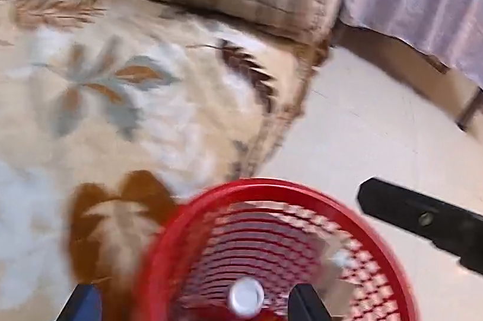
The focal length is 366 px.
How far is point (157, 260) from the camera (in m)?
0.219
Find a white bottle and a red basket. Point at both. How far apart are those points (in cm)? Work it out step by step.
White bottle: at (247, 297), depth: about 28.7 cm
Red basket: at (397, 275), depth: about 26.0 cm
Gap in the image plane: about 12.3 cm
Depth gap = 28.7 - 26.0 = 2.7 cm
Straight-line distance = sqrt(gap in the image plane^2 + depth gap^2) = sqrt(12.3^2 + 2.7^2) = 12.6 cm
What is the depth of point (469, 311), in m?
0.811
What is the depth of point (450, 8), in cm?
123.1
